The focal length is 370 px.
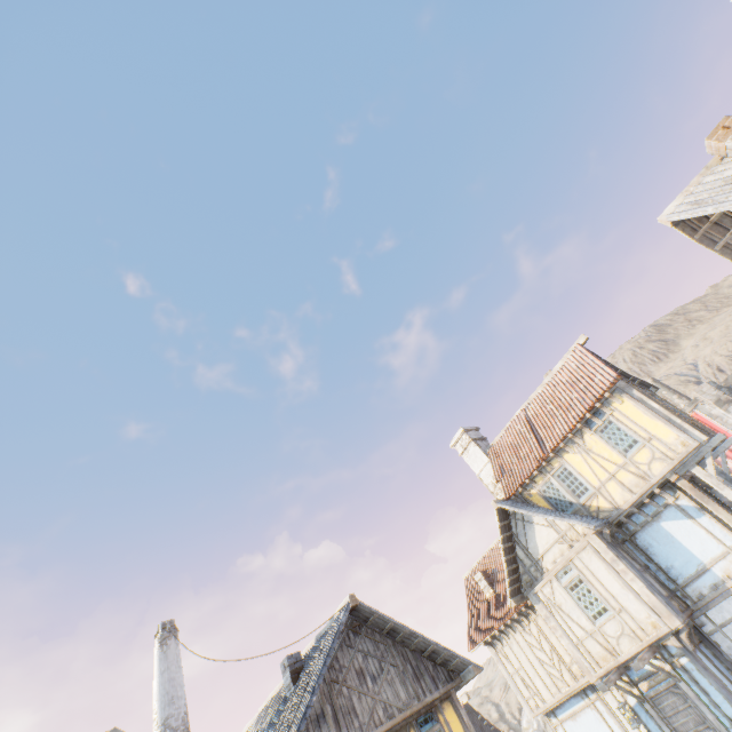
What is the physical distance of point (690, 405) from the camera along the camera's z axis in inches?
1534

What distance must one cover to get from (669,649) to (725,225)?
12233mm

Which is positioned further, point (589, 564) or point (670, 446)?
point (589, 564)

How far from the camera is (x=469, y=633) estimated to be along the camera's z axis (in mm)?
17922

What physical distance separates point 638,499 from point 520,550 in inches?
197

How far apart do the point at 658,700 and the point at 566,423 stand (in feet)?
28.6

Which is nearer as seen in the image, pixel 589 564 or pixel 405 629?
pixel 405 629

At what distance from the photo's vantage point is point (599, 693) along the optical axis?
1386cm

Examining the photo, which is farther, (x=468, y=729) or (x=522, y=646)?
(x=522, y=646)

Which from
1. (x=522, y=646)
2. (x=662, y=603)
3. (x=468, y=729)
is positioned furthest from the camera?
(x=522, y=646)

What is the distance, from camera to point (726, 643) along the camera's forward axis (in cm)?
1090

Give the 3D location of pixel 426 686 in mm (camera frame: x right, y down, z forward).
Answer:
(1759, 9396, 10719)

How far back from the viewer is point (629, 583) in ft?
39.3

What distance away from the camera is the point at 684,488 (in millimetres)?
11977

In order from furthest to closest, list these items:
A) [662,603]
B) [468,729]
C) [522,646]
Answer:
[522,646] > [662,603] > [468,729]

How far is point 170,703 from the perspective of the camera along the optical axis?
11.6 meters

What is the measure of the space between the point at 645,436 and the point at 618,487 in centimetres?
206

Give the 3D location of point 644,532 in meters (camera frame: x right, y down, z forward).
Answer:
(9.71, 5.80, 12.76)

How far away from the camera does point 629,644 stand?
11844 millimetres

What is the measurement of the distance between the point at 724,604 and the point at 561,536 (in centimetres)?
452

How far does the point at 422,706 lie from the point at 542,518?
25.5 ft

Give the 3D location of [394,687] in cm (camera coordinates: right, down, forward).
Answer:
(79, 904, 1028)

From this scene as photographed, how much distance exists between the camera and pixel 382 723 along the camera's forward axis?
945cm
